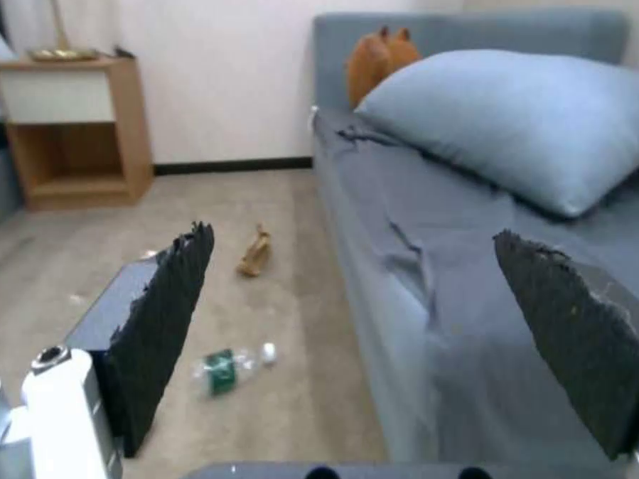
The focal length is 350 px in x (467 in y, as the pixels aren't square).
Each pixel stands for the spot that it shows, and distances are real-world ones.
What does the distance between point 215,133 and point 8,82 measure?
2.578 ft

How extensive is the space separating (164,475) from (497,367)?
0.582 meters

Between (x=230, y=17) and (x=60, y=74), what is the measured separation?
725mm

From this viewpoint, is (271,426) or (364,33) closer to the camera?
(271,426)

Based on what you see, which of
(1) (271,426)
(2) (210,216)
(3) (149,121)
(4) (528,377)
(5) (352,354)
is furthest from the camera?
(3) (149,121)

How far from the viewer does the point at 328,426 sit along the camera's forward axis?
713mm

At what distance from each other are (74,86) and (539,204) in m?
1.564

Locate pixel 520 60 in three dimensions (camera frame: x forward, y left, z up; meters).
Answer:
(0.804, -0.478, 0.318)

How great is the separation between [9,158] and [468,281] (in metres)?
1.768

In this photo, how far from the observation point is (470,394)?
41.0 centimetres

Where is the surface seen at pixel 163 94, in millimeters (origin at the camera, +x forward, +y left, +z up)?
(1709, 763, 533)

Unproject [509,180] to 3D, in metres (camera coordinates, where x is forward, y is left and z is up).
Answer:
(0.689, -0.387, 0.089)

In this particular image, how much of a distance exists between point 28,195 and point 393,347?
5.264 feet

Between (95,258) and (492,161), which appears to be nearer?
(492,161)

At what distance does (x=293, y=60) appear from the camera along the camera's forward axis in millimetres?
1737

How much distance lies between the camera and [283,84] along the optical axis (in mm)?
1766

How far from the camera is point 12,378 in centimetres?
78.9

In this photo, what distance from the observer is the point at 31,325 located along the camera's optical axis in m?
0.923

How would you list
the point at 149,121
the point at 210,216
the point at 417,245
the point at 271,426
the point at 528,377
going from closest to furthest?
the point at 528,377, the point at 417,245, the point at 271,426, the point at 210,216, the point at 149,121

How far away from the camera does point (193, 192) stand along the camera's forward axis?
5.359 ft

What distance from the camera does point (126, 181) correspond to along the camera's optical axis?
148.5cm

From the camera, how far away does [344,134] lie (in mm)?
1049

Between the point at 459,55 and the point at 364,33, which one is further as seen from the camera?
the point at 364,33
